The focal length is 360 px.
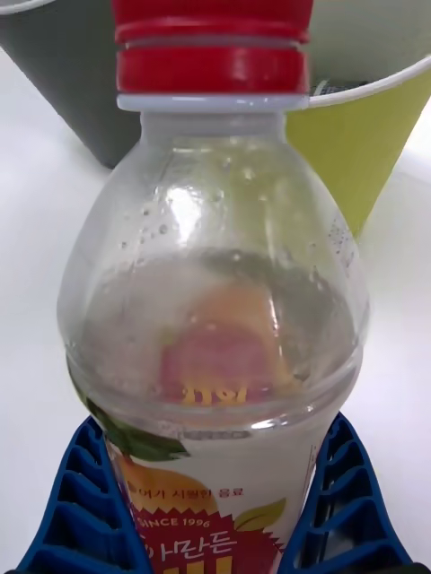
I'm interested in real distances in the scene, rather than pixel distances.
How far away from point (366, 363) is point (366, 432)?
6.2 cm

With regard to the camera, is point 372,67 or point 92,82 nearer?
point 372,67

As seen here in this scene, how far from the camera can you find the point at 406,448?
0.300 metres

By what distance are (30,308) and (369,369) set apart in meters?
0.386

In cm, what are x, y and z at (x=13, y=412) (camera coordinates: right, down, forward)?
(-20.9, 12.9, 36.9)

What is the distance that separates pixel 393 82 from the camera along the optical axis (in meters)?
0.197

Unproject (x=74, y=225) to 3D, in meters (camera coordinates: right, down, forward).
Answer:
(-0.187, -0.088, 0.480)

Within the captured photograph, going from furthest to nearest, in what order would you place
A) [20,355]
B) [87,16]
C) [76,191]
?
1. [76,191]
2. [20,355]
3. [87,16]

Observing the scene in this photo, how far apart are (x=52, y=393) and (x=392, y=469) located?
0.335 meters

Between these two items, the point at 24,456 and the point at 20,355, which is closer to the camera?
the point at 24,456

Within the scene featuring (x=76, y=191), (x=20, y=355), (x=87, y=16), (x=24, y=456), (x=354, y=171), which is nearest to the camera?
(x=354, y=171)

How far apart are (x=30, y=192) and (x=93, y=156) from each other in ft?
0.356

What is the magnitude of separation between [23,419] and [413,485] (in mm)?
371

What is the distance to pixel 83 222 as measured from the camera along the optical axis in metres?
0.473

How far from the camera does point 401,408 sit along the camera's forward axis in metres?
0.313

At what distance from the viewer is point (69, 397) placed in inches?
14.51

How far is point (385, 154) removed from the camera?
26.4 centimetres

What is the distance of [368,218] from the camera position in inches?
15.48

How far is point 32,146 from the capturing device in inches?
22.85

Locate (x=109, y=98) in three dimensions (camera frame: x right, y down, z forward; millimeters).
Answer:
(-113, -211, 384)

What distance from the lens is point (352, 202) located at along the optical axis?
0.307 metres

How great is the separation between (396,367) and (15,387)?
39.2 centimetres

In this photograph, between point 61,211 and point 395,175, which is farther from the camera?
point 61,211
